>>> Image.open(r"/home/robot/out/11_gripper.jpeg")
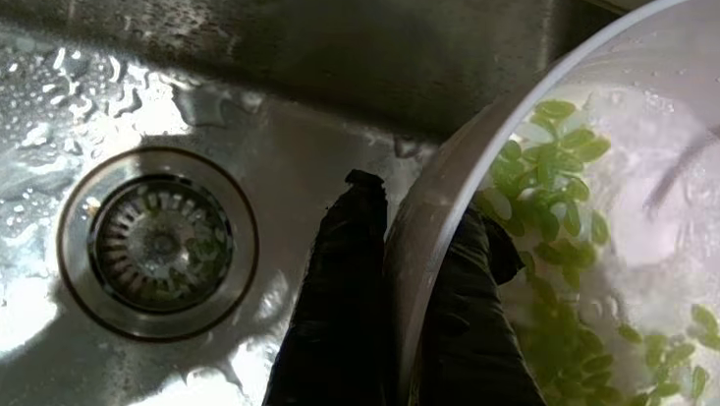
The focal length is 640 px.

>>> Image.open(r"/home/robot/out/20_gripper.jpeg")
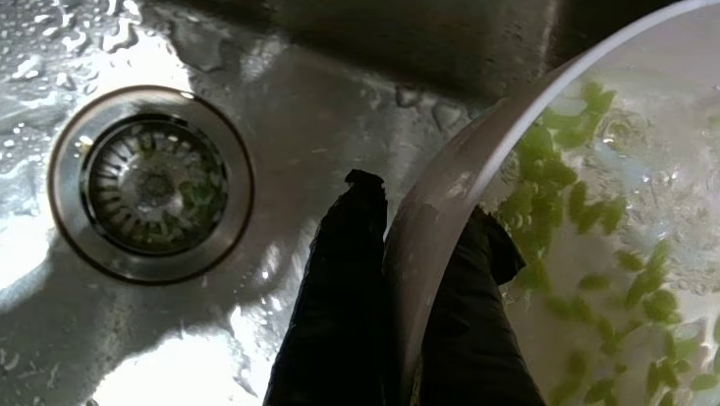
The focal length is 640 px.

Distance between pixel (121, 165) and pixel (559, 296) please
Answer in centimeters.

about 30.7 cm

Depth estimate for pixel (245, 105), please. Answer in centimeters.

about 42.0 cm

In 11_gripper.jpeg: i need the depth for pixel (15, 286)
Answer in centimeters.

about 37.7 cm

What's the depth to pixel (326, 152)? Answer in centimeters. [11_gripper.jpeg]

about 44.6 cm

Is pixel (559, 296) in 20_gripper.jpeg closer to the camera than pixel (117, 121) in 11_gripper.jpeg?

yes

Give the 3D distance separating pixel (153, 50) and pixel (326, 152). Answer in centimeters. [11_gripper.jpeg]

about 12.8 cm

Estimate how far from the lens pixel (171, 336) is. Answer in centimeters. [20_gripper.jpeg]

about 39.8 cm

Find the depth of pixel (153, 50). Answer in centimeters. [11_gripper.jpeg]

about 40.4 cm

